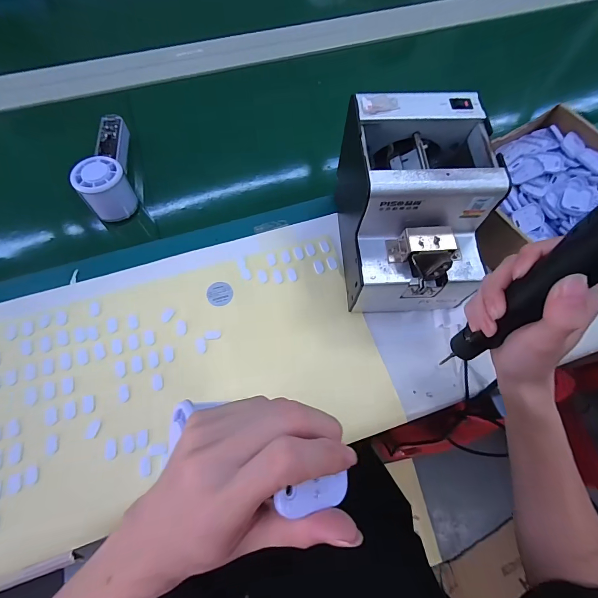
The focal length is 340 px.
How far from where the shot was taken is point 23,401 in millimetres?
340

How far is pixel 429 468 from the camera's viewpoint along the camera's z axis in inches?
39.39

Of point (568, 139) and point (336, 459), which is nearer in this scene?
point (336, 459)

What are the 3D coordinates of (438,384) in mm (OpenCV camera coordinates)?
(152, 93, 367)

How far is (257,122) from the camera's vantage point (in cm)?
78.0

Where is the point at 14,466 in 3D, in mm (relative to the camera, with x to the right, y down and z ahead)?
(-266, 157, 317)

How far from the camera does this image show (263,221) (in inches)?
17.24

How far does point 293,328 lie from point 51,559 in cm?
29.9

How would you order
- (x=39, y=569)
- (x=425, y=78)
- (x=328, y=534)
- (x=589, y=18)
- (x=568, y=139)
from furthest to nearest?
(x=425, y=78)
(x=589, y=18)
(x=568, y=139)
(x=39, y=569)
(x=328, y=534)

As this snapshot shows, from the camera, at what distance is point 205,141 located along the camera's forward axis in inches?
28.28

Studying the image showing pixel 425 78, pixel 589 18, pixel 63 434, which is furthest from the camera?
pixel 425 78

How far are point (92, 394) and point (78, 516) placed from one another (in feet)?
0.356

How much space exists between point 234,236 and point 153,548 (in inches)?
12.89

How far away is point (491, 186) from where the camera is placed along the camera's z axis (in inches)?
11.34

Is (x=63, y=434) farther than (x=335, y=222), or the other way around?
(x=335, y=222)

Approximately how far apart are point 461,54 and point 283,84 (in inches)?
61.67

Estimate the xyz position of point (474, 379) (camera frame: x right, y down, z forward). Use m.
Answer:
(0.189, 0.087, 0.366)

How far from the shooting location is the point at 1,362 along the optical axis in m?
0.355

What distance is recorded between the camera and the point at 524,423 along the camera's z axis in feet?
0.940

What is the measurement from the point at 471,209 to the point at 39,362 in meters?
0.458

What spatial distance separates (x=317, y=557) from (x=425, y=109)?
1.623ft

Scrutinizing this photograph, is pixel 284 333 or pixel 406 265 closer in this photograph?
pixel 406 265

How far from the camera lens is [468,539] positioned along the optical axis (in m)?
0.942
